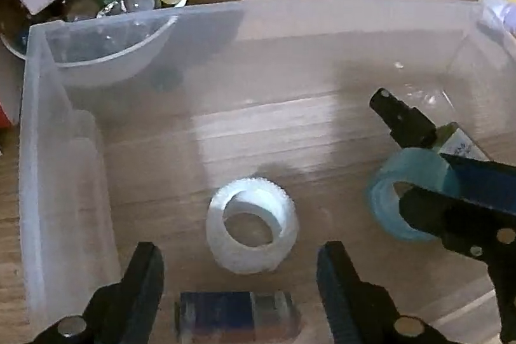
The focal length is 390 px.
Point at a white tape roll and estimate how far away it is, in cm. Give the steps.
Position in the image: (257, 197)
Opposite edges: (243, 179), (259, 272)
Size in the image = √((259 − 243)² + (272 − 179)²) = 94 px
Real size ≈ 4.0 cm
Depth = focal length × real size / size in the image = 390 × 4.0 / 94 = 16.6 cm
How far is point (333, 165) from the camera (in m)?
0.213
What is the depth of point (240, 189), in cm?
16.7
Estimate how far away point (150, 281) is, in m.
0.099
